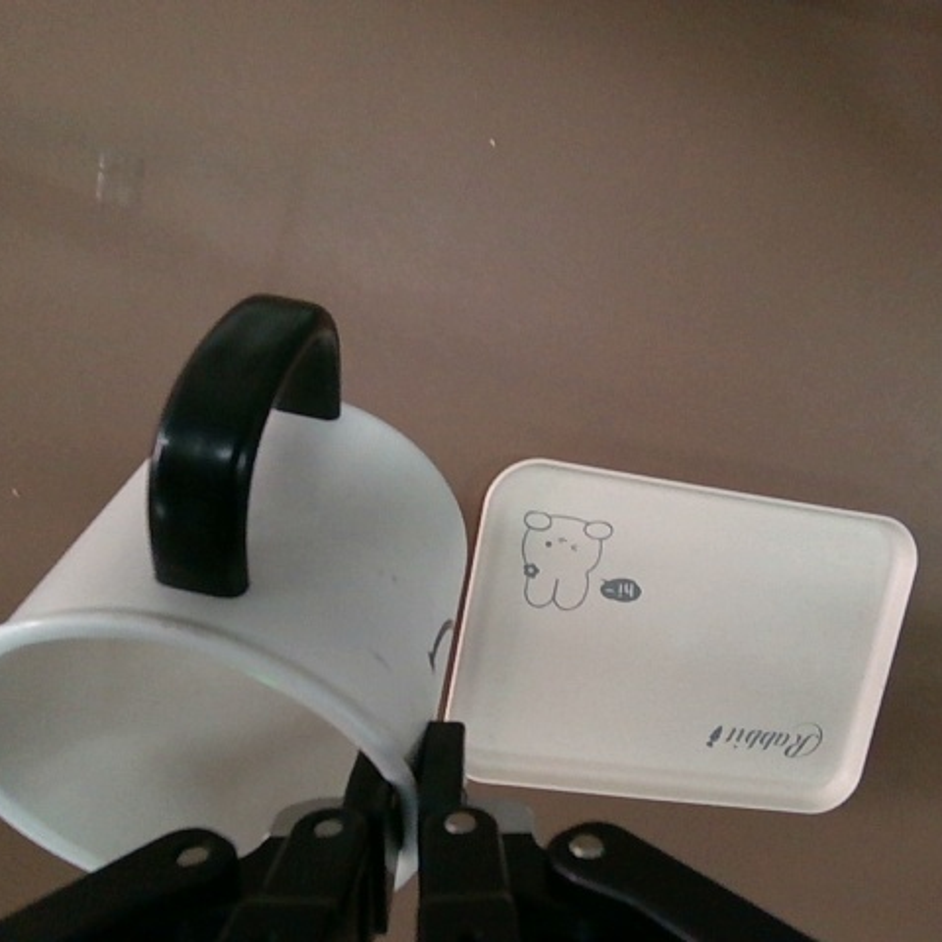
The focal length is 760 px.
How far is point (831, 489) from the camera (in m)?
0.52
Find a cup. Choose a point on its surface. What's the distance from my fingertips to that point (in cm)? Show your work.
Where the fingertips would meet: at (415, 766), depth ≈ 16.4 cm
Cup: at (163, 691), depth ≈ 18.4 cm
Forward = object depth − fingertip depth = 18.4 − 16.4 = 2.0 cm
Right of the fingertips ≈ -6.3 cm
Down from the fingertips ≈ -1.1 cm
Total distance = √(forward² + right² + down²) = √(2.0² + (-6.3)² + (-1.1)²) = 6.7 cm
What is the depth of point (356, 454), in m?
0.17
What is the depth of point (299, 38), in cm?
43.1
